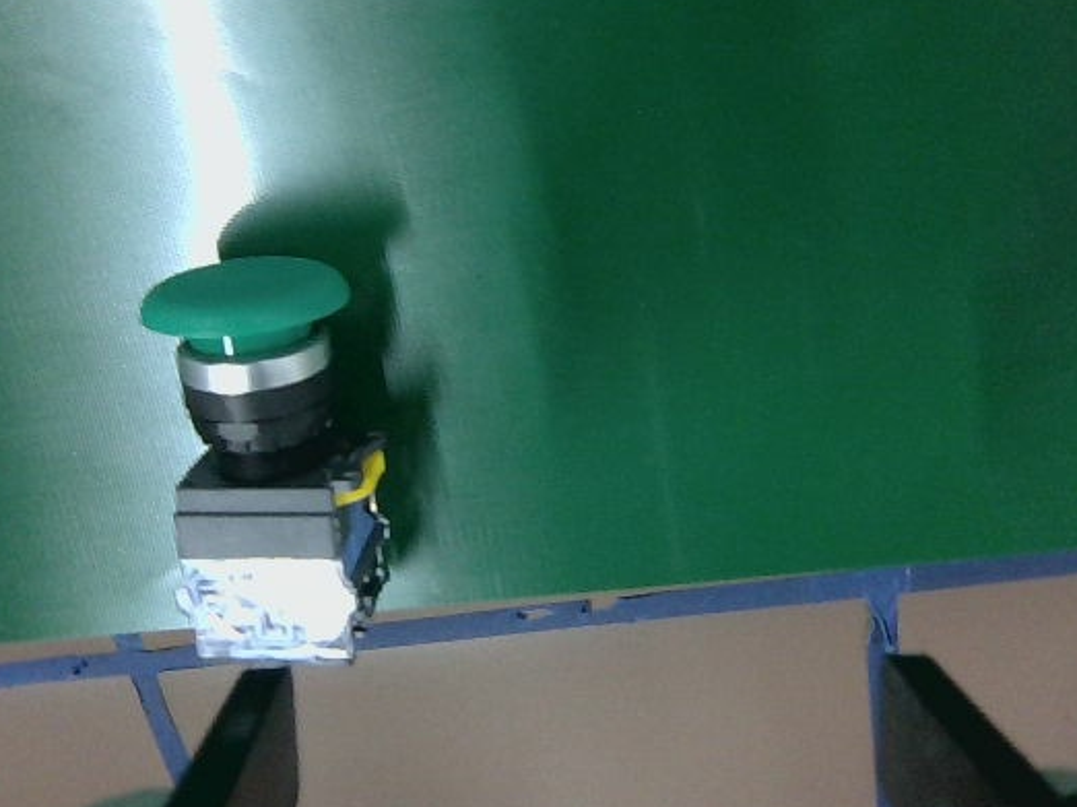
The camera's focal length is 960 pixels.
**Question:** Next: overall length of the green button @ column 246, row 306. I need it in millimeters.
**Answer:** 37 mm

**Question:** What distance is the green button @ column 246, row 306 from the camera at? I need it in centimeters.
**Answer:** 16.9 cm

